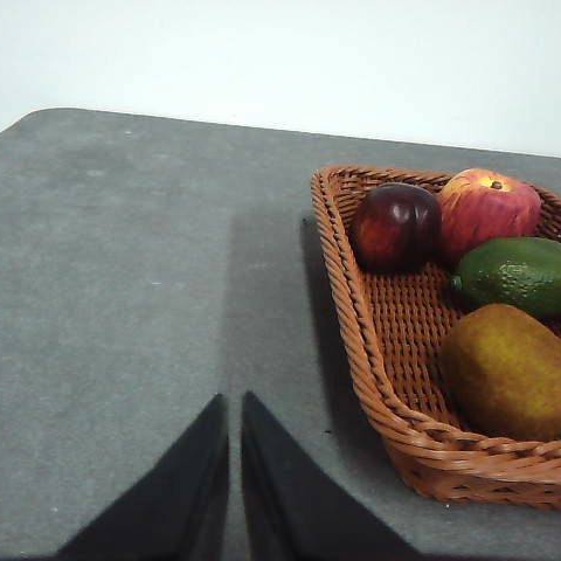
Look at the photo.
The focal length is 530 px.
In the left-right direction, the yellowish fruit at x=514, y=372 is displaced from the claw by 5.1 inches right.
Ignoring sideways offset, the yellowish fruit at x=514, y=372 is ahead of the fingertips along the approach axis by 4.4 inches.
